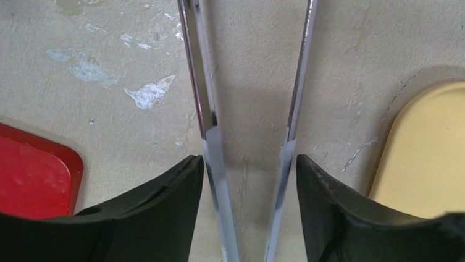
The red lid @ <39, 165> is located 0.134 m from the end effector's fingertips.
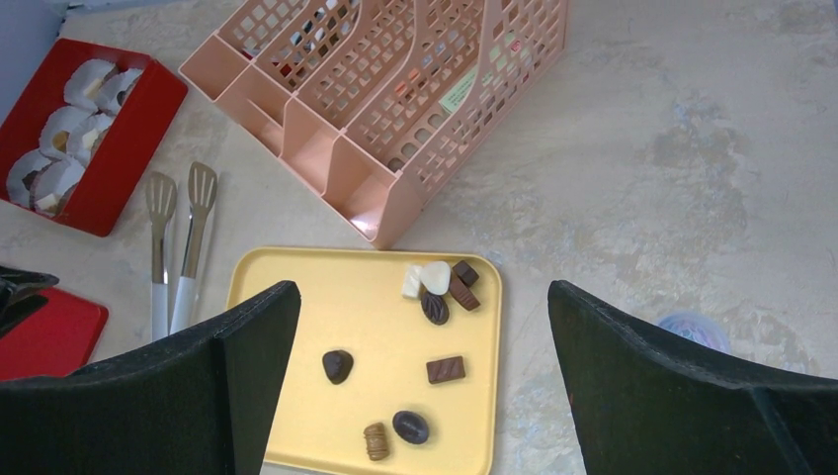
The yellow tray @ <359, 319> is located 0.320 m from the end effector's fingertips.
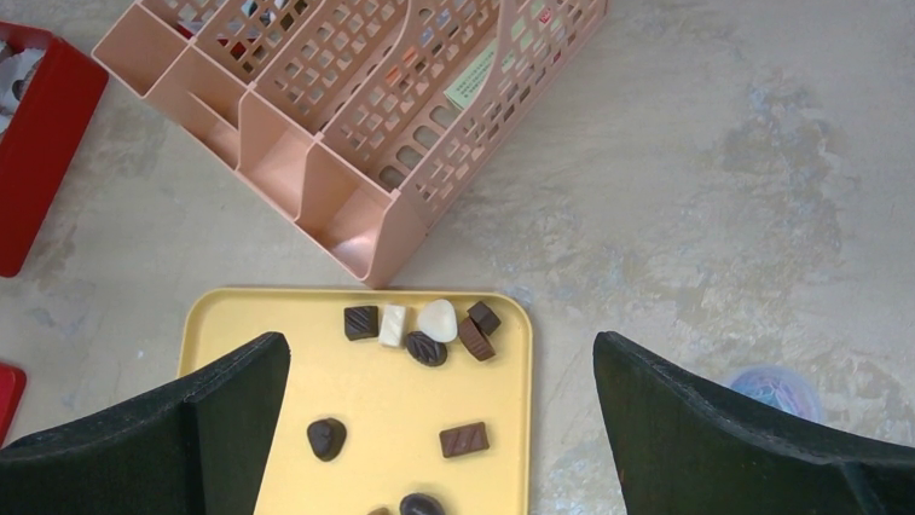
The yellow tray @ <358, 381> is located 0.298 m from the end effector's fingertips.
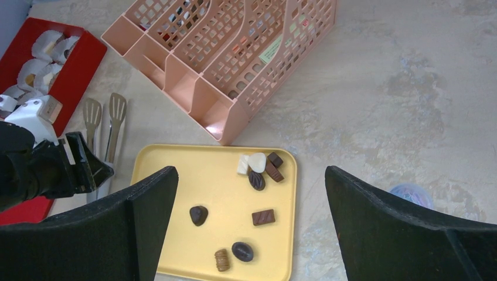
The yellow tray @ <214, 188> is located 0.312 m from the end effector's fingertips.
